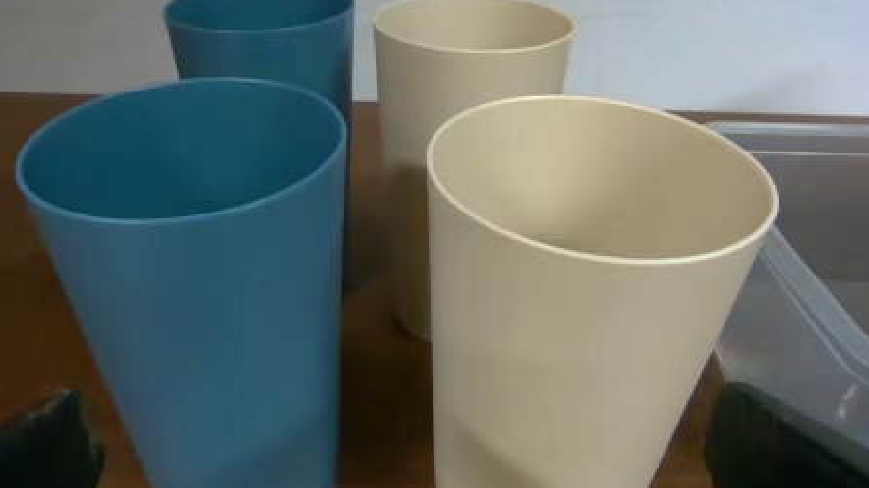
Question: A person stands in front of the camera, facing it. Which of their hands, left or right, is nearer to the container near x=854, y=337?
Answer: left

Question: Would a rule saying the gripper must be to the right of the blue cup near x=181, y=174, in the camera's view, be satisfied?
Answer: yes

